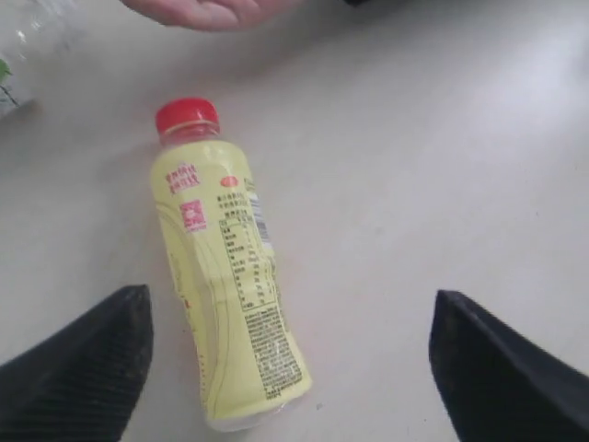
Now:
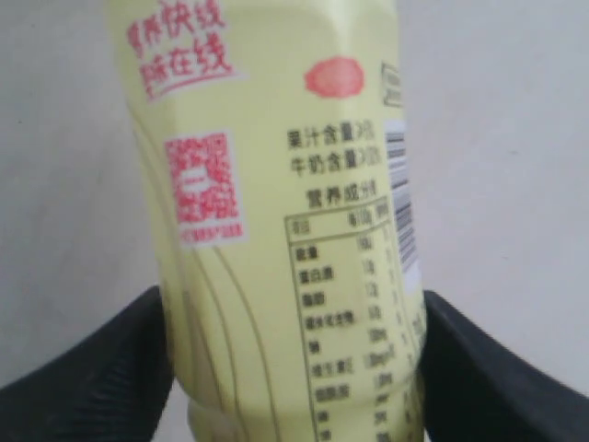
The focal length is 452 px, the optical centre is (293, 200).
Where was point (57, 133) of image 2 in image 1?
[134, 213]
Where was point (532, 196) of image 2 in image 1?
[403, 256]
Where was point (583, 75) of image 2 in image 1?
[425, 188]
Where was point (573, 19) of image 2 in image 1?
[415, 160]
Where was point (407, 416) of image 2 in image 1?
on the gripper
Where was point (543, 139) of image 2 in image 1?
[406, 223]
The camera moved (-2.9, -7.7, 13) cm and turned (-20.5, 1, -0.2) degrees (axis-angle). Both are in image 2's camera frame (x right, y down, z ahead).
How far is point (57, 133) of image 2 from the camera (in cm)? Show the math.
Same point in image 1: (134, 213)
Lens distortion: small
With the camera's turn undone = (134, 213) rotated by (20.5, -1, 0.2) degrees = (116, 45)
Parallax in y = 45 - 133 = -88 px
Pixels from centre = 45 - 200 = -155 px
Depth = (focal length · move down - pixels from centre · move ahead) / parallax = (452 · (-7.7) - (-155) · 13) / (-88) = (-3480.4 - (-2015)) / (-88) = -1465.4 / (-88) = 16.7 cm
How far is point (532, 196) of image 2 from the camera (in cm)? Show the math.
Same point in image 1: (403, 256)
Lens distortion: small
With the camera's turn undone = (403, 256) rotated by (20.5, -1, 0.2) degrees = (397, 92)
Parallax in x = 397 - 532 = -135 px
Pixels from centre = 397 - 293 = 104 px
Depth = (focal length · move right - pixels from centre · move ahead) / parallax = (452 · (-2.9) - 104 · 13) / (-135) = (-1310.8 - 1352) / (-135) = -2662.8 / (-135) = 19.7 cm
